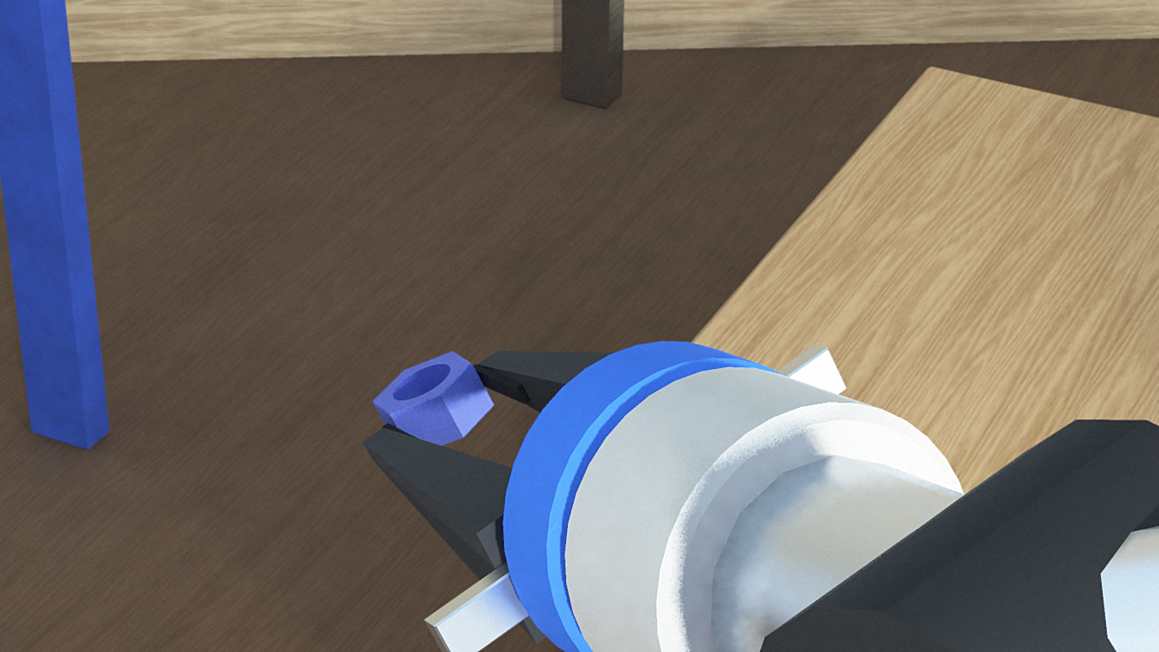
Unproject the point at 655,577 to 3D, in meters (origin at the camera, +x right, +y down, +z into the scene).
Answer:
(0.015, 0.049, 0.518)

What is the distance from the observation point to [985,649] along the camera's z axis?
16.73 inches

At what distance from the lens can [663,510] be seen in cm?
52.1

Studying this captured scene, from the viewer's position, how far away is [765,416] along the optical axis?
20.63 inches

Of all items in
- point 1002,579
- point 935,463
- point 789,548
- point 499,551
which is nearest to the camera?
point 1002,579

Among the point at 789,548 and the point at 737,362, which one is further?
the point at 737,362

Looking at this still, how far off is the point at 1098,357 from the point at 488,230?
1044 mm

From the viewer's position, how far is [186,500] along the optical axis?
2205 millimetres

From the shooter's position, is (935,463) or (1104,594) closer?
(1104,594)

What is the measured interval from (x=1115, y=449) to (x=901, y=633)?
2.55 inches

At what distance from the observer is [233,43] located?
9.435ft

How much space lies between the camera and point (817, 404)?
0.527m

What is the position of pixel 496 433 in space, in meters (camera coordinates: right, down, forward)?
(-0.072, 0.092, 2.293)

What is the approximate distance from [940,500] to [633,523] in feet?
0.221

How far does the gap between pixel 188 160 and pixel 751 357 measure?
1196 mm

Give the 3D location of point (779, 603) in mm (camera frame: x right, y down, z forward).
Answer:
(37, 52, 496)

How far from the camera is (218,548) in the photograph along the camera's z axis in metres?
2.151

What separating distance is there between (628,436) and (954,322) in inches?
44.72

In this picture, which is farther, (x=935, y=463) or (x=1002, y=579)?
(x=935, y=463)

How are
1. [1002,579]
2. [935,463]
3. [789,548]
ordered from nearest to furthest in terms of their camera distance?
1. [1002,579]
2. [789,548]
3. [935,463]

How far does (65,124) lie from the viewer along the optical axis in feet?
6.912

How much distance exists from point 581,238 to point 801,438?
205.2cm

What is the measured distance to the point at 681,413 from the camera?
0.541m
